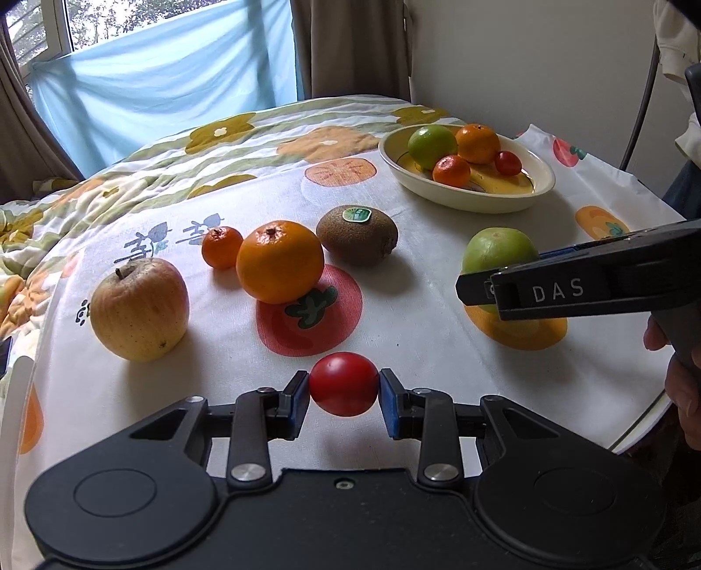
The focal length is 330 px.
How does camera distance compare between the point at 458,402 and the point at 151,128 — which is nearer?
the point at 458,402

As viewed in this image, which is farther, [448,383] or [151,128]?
[151,128]

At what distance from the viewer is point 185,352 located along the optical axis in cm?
20.9

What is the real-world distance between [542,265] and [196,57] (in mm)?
1665

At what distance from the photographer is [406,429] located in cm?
10.0

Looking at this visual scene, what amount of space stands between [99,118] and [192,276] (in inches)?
61.20

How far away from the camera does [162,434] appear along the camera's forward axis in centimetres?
8.1

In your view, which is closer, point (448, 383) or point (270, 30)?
point (448, 383)

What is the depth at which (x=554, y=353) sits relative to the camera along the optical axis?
18.8 centimetres

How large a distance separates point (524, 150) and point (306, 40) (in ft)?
4.411

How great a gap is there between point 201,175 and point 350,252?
77.9cm

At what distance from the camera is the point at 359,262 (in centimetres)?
23.9

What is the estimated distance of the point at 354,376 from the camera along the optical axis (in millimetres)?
135

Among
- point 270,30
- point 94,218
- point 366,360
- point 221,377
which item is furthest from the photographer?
point 270,30

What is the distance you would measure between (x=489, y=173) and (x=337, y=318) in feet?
0.883

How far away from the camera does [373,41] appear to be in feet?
3.823

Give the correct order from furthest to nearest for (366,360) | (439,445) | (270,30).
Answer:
(270,30), (366,360), (439,445)

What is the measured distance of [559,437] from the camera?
67mm

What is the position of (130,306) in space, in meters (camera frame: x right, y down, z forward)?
(-0.127, 0.001, 0.164)

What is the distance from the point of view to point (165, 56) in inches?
39.17

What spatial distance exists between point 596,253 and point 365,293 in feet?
0.551

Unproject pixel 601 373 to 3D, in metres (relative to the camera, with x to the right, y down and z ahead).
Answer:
(0.178, 0.048, 0.171)

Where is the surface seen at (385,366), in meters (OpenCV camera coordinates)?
(0.024, 0.037, 0.194)
